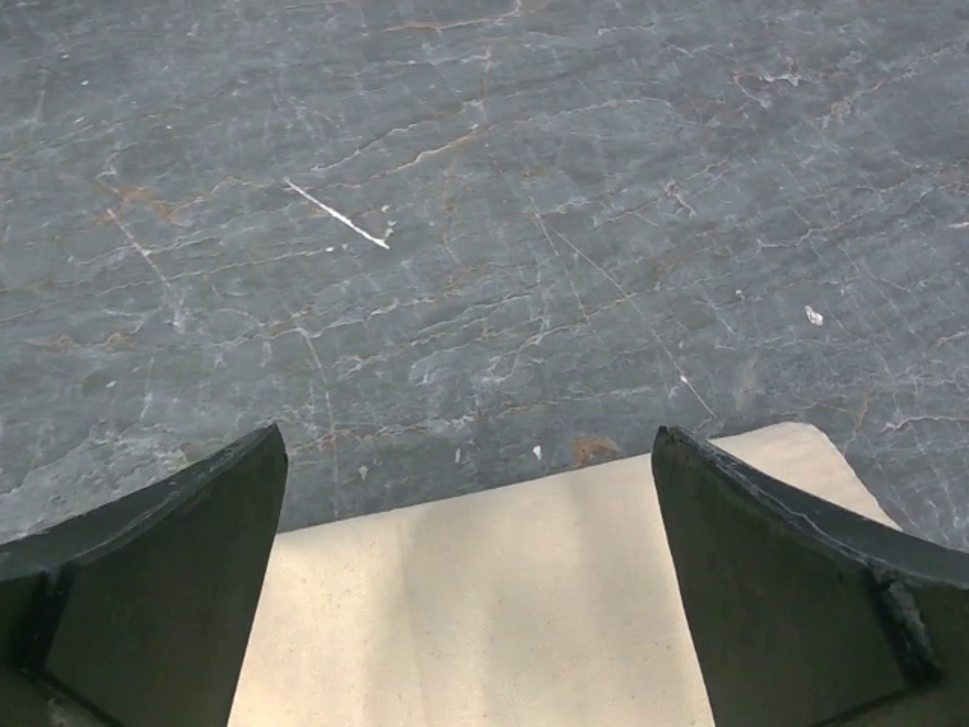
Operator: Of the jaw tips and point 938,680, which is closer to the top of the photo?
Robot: the jaw tips
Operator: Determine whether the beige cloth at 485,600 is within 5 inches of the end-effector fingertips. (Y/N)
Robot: Y
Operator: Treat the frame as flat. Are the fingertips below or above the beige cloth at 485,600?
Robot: above
